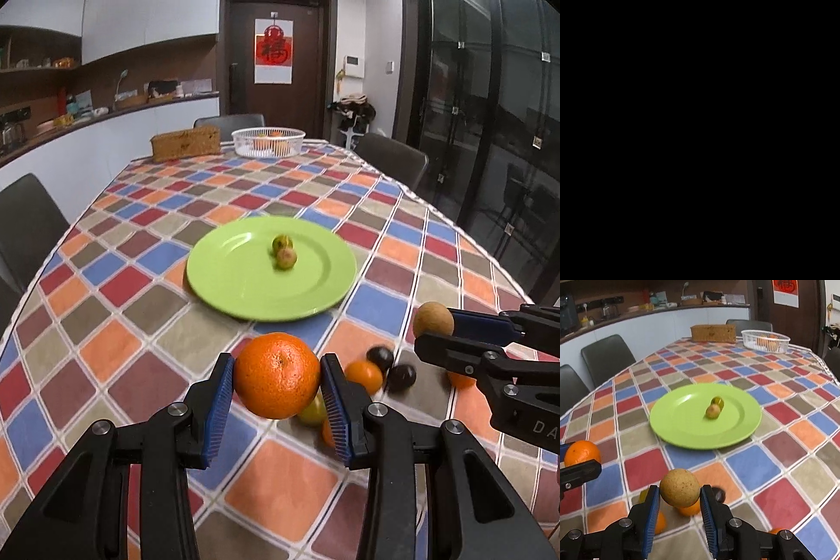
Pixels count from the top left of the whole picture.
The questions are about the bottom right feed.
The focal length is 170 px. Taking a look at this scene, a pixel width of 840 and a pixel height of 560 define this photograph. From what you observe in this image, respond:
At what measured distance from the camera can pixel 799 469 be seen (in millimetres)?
234

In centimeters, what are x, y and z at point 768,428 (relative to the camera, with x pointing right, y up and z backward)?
(13.2, -1.2, -31.5)

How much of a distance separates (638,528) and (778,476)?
0.220m

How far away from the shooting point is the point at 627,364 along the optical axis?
1.136 m

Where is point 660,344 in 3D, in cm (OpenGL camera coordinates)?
(-40.0, 81.8, -169.1)

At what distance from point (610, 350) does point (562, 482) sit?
46.85 inches

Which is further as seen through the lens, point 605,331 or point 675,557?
point 605,331

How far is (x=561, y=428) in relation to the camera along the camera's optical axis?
0.375 m

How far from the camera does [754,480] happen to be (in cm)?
22.7

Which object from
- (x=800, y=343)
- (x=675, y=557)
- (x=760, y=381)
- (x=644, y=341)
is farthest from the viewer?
(x=800, y=343)

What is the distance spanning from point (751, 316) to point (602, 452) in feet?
6.785

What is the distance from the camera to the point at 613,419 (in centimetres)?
37.3

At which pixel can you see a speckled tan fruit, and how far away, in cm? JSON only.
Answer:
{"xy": [680, 492], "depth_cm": 10.5}

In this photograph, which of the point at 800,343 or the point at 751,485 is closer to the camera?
the point at 751,485

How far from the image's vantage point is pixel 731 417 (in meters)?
0.336

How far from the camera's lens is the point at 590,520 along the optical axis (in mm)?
178

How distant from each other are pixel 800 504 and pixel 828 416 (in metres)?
0.264

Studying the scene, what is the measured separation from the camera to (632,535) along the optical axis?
0.063 m
